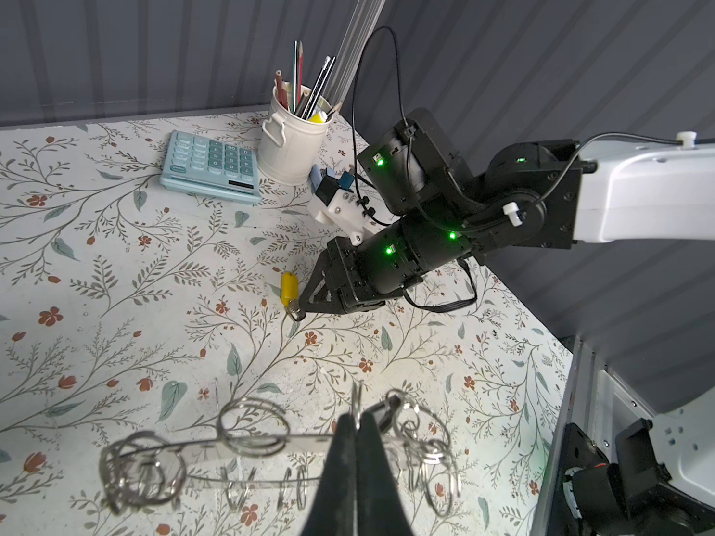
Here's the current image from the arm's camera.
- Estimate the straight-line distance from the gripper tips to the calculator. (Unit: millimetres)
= 429
